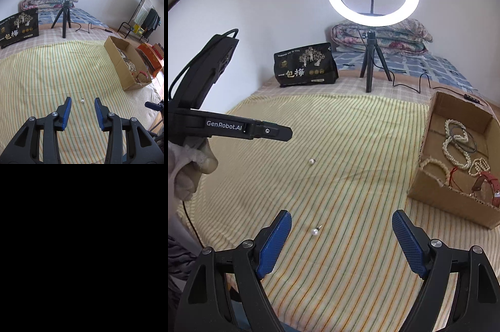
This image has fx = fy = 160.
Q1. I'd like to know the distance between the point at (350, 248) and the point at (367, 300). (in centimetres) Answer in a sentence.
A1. It comes to 7.1cm.

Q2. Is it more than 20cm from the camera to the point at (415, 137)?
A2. Yep.

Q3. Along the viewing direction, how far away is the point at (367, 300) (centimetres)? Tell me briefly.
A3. 12.5cm.

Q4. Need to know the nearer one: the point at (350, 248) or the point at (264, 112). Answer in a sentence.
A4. The nearer one is the point at (350, 248).

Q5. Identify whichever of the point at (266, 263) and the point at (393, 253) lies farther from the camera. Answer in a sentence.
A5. The point at (393, 253) is further away.

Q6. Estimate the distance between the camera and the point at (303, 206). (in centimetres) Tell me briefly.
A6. Looks like 21.8cm.

